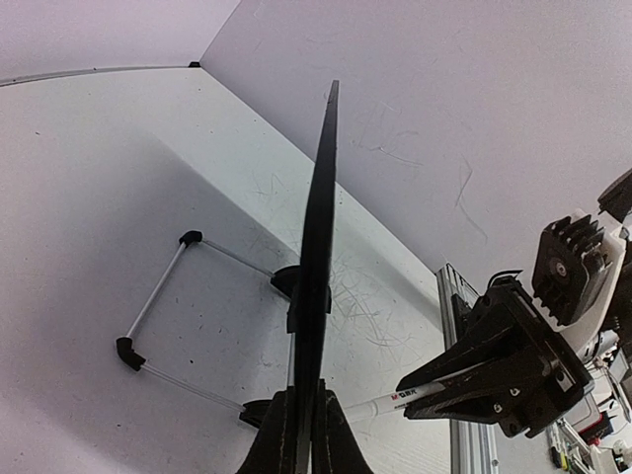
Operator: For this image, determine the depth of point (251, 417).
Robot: 23.0 cm.
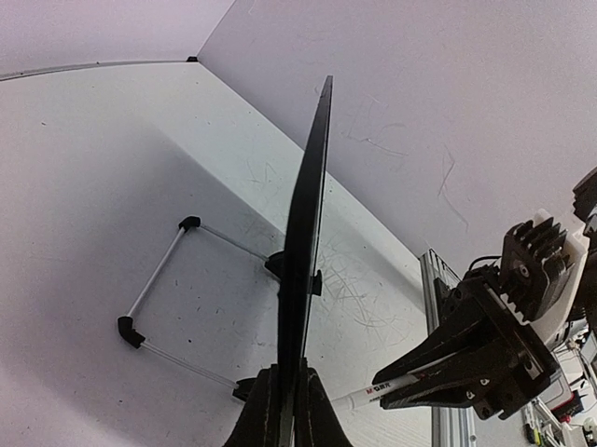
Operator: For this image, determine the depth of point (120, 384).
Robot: 18.0 cm.
